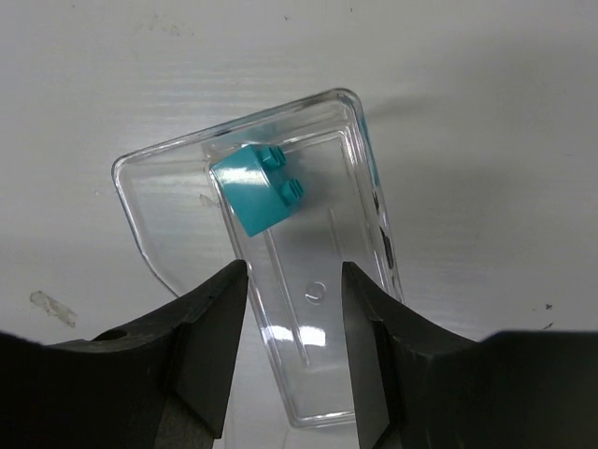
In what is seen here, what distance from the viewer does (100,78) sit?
0.175 metres

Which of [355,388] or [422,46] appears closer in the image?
[355,388]

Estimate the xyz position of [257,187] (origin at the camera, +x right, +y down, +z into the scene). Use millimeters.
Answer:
(-20, -13, 145)

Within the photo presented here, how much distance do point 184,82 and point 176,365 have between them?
13.9 cm

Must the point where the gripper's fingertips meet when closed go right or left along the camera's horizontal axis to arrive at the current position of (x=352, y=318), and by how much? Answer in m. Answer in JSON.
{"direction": "right", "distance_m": 0.020}

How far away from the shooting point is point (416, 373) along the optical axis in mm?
49

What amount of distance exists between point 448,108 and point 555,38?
0.048 metres

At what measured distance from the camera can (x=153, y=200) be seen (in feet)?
0.605

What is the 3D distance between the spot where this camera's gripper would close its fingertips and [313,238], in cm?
3.1

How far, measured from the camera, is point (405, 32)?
0.153 metres

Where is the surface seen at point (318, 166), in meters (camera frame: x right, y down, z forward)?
(0.005, -0.025, 0.170)

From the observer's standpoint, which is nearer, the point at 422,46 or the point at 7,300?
the point at 422,46

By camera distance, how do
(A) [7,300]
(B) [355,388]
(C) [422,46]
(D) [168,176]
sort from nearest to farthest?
(B) [355,388] < (C) [422,46] < (D) [168,176] < (A) [7,300]

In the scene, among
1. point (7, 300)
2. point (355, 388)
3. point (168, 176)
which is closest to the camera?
point (355, 388)

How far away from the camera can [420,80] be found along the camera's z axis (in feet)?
0.512

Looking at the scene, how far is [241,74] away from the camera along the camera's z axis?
16.6 cm

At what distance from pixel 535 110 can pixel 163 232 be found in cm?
18.1

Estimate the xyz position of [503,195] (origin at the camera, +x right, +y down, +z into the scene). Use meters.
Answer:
(0.087, -0.012, 0.161)

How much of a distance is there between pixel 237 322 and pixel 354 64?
0.117 meters

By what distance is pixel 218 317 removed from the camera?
105 mm

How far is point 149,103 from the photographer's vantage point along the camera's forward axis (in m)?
0.174

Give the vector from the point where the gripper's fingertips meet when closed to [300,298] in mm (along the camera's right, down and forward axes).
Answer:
(2, 20, 35)

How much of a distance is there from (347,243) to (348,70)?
7.8cm

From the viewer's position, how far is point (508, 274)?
0.551 ft

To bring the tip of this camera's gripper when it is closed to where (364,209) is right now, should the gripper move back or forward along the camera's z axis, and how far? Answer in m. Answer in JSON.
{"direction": "forward", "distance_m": 0.021}

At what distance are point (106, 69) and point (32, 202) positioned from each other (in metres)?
0.083

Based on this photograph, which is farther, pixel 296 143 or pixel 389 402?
pixel 296 143
